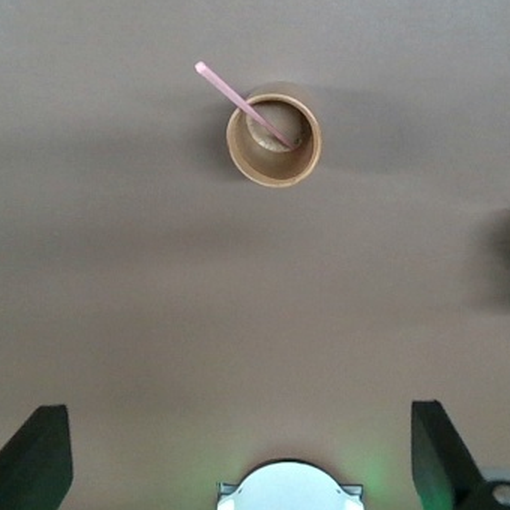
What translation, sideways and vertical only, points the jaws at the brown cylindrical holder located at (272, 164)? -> 0.006 m right and 0.047 m up.
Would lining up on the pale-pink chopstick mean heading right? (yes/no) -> No.
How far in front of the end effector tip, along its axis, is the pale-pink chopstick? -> 0.356 m.
